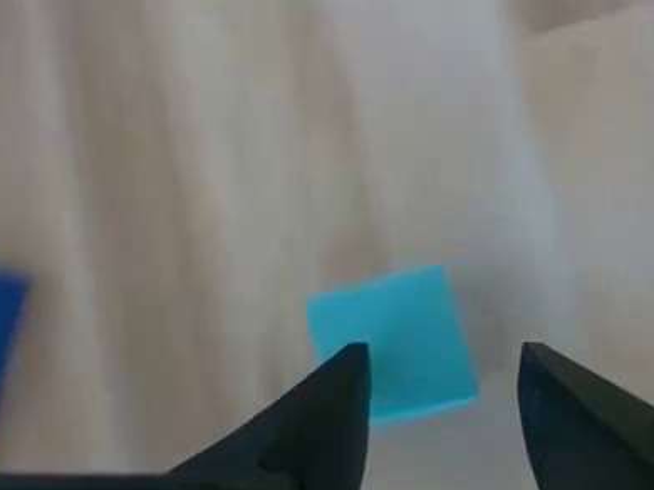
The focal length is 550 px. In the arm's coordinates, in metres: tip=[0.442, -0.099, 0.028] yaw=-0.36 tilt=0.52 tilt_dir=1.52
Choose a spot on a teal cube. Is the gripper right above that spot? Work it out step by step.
Teal cube: pixel (396, 343)
Where the gripper would land: (449, 367)
Offset right in the image ≈ -0.012 m
Offset up in the image ≈ 0.005 m
Image right, in the arm's axes = (cos(yaw), sin(yaw)) = (cos(-0.36), sin(-0.36)) = (0.936, -0.352)
Image up, in the arm's axes = (-sin(yaw), cos(yaw)) = (0.352, 0.936)
Move = offset right * image right + offset up * image up = -0.012 * (0.936, -0.352) + 0.005 * (0.352, 0.936) = (-0.009, 0.009) m
Goal = tip + move = (0.442, -0.099) + (-0.009, 0.009) = (0.433, -0.090) m
Length of the move = sqrt((-0.009)^2 + 0.009^2) = 0.013 m
Lined up (within 0.02 m)? 0.013 < 0.02, so yes
